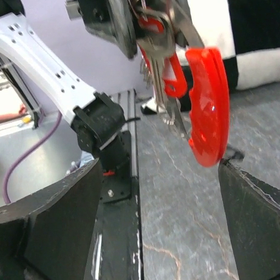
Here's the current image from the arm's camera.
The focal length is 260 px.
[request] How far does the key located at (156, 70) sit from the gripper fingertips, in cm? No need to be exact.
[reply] 6 cm
